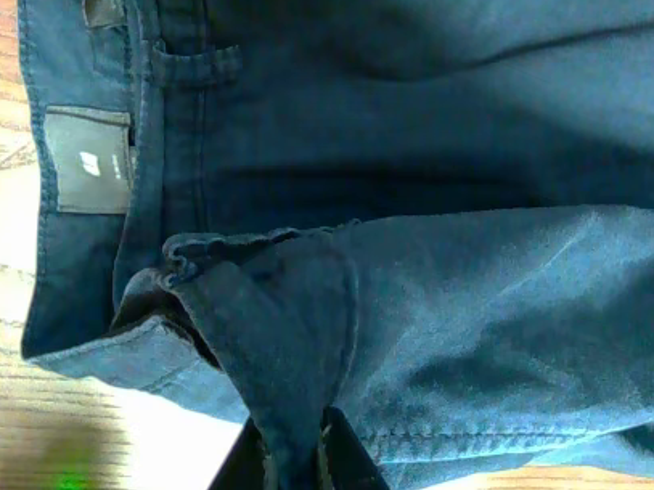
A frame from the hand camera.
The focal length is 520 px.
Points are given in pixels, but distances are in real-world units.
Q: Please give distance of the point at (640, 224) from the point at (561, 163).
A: 4.2 cm.
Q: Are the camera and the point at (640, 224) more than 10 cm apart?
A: Yes.
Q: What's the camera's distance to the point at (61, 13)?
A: 18.0 cm.
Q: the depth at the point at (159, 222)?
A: 19.9 cm.
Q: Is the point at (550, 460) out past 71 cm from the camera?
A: No.
